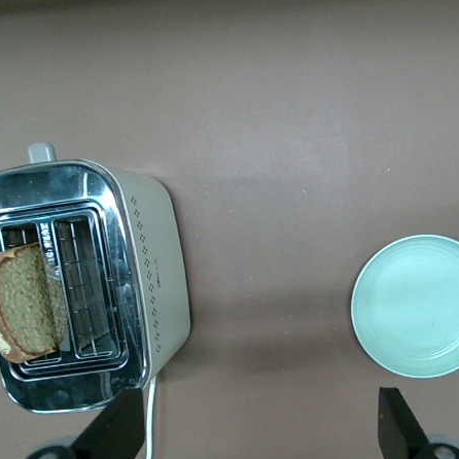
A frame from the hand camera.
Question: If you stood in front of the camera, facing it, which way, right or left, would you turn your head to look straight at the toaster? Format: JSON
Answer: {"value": "right"}

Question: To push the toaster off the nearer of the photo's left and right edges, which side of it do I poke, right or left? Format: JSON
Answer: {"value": "right"}

